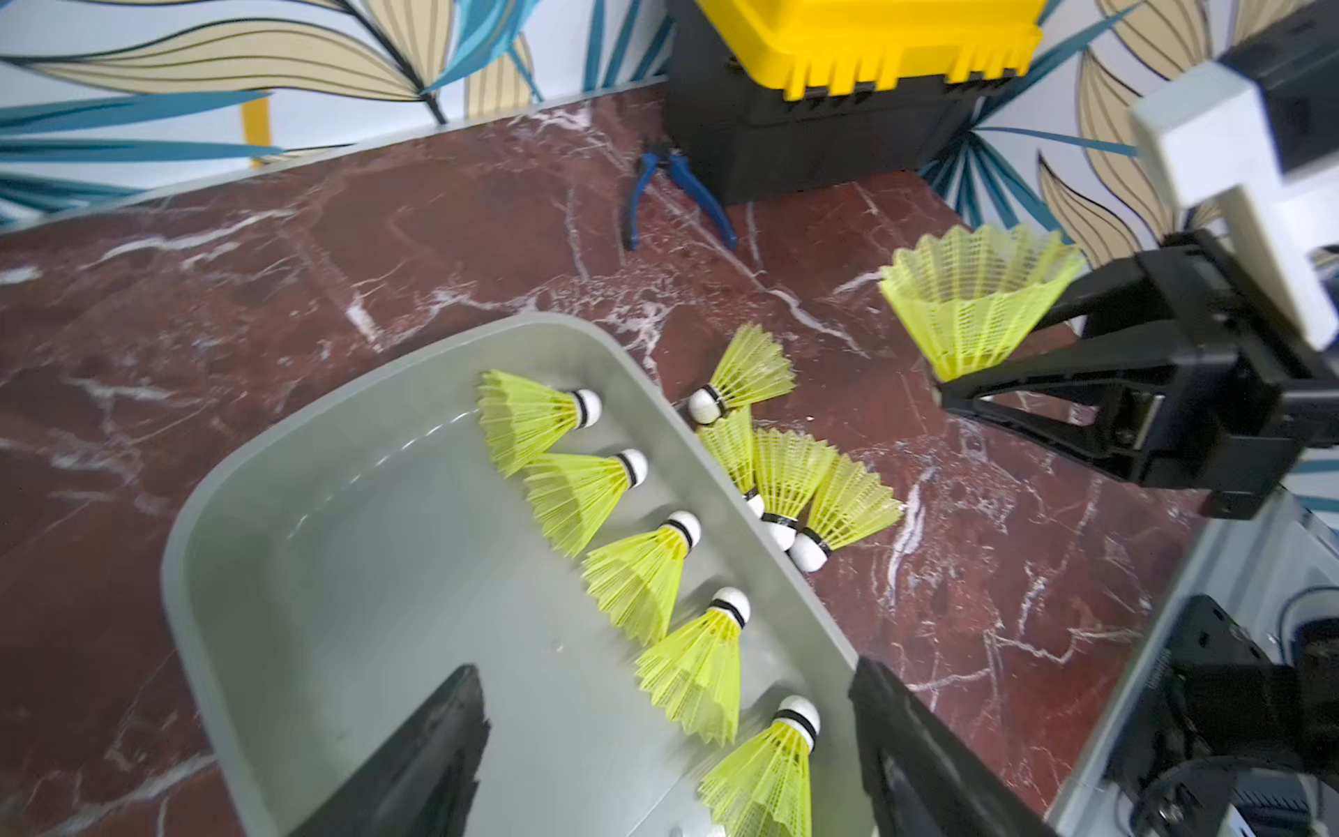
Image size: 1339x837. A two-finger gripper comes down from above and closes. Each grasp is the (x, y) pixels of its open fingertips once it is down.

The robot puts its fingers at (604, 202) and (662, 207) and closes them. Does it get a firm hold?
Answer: Yes

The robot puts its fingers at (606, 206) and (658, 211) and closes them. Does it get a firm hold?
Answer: Yes

